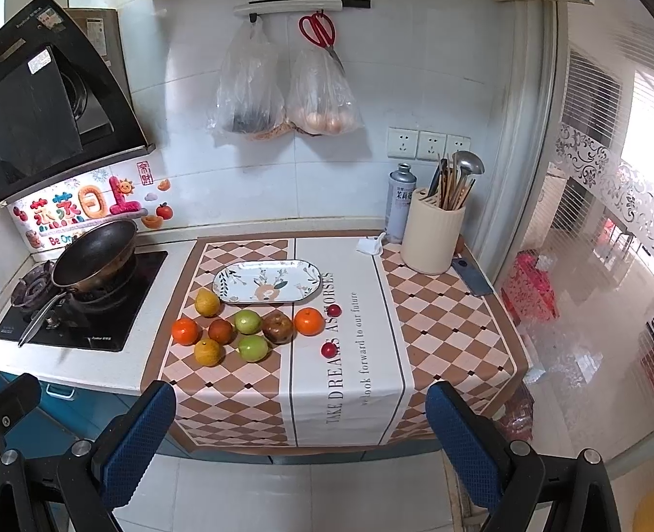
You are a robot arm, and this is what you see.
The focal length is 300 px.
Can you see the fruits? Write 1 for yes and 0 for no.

1

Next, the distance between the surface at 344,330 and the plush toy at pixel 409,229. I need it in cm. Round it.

No plush toy visible

